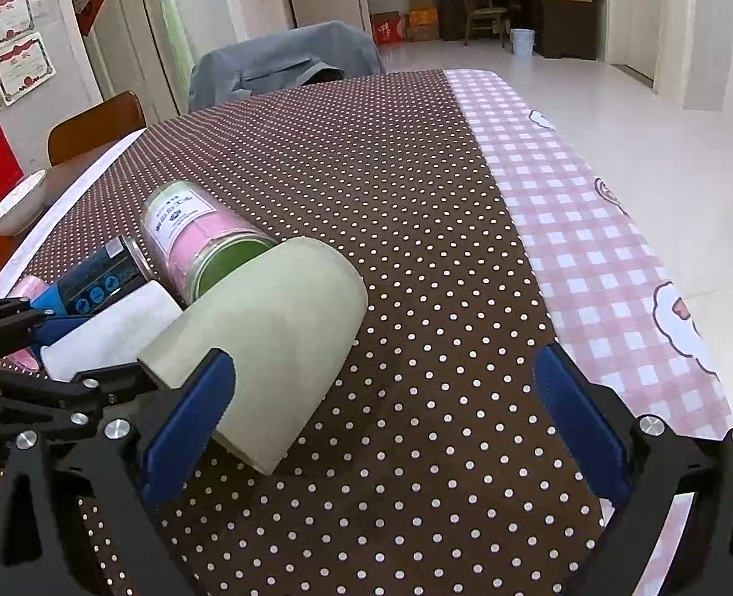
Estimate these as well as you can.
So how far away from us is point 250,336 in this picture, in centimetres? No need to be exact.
15 centimetres

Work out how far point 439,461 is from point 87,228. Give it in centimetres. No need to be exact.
48 centimetres

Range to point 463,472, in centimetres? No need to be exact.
16 centimetres

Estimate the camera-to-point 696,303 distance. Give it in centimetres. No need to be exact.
90 centimetres

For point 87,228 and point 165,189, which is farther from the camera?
point 87,228

